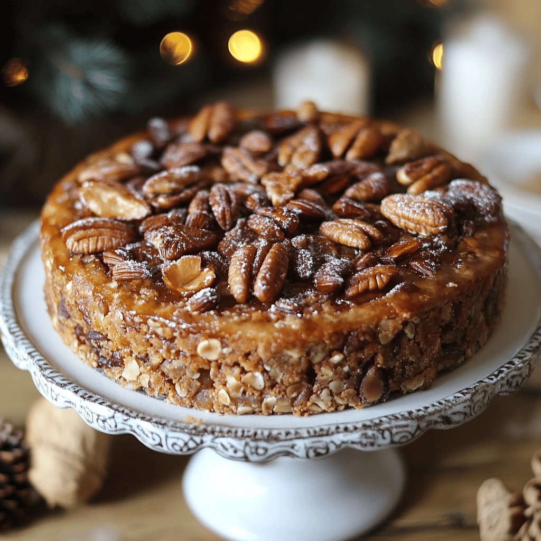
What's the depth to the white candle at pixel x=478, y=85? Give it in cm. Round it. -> around 81 cm
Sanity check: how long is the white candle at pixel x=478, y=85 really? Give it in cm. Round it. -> around 11 cm
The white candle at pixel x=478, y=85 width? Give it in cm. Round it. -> around 6 cm
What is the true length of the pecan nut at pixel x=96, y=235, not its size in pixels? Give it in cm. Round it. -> around 3 cm
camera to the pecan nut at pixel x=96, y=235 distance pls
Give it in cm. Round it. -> around 46 cm
